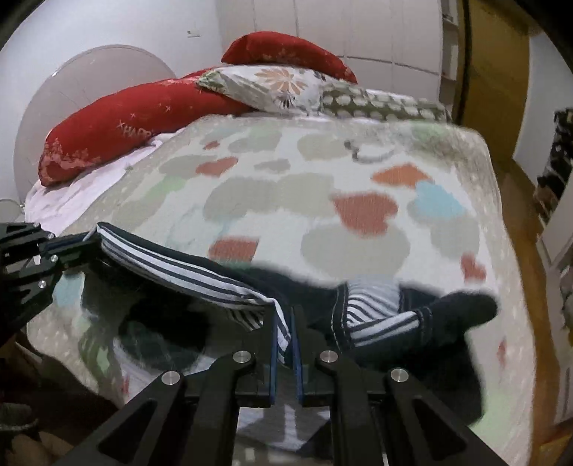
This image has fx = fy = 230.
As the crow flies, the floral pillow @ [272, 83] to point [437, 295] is 75.3 cm.
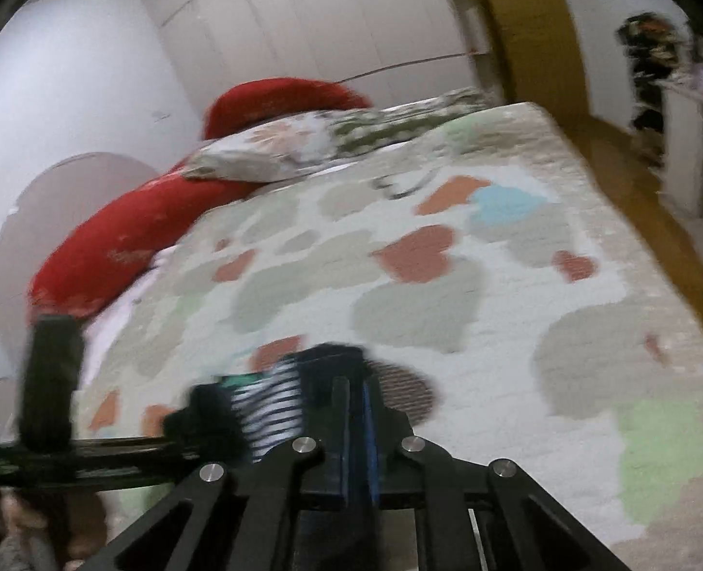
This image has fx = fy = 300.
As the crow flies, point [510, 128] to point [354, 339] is 42.0 cm.
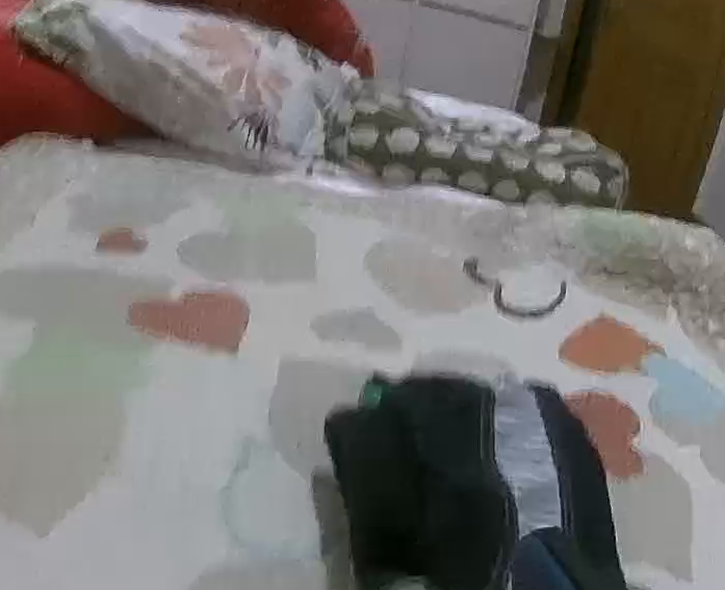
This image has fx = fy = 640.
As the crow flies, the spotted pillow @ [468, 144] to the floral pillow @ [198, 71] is 36.2 cm.
